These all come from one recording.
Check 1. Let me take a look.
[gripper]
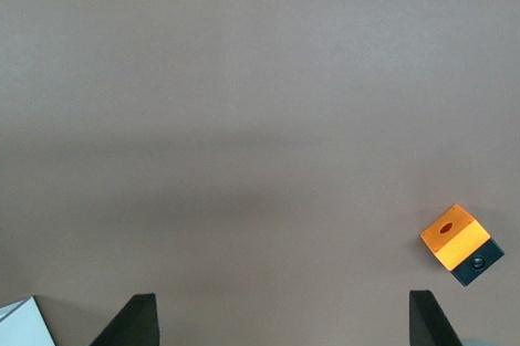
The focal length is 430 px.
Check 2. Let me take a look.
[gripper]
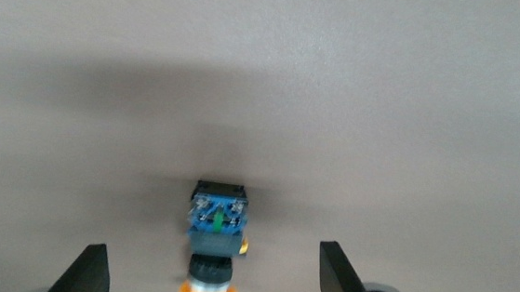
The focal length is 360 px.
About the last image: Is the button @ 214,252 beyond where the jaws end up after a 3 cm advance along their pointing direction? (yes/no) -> Yes.
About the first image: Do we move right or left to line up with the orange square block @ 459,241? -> Right, that's it.
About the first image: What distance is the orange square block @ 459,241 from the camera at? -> Maybe 55.3 cm.
